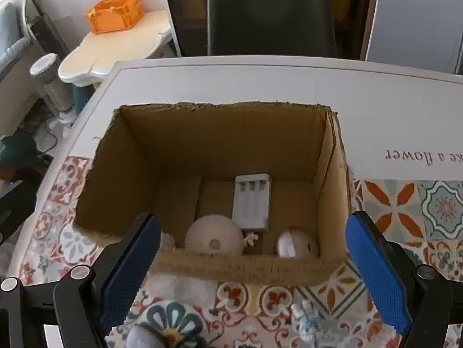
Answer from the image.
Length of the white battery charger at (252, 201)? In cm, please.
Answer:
7
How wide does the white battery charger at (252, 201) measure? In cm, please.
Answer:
5
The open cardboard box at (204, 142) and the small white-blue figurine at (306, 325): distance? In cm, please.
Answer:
24
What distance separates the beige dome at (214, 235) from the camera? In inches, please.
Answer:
12
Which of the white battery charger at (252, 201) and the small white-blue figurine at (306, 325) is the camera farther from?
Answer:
white battery charger
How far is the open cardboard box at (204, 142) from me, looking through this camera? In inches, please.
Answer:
13
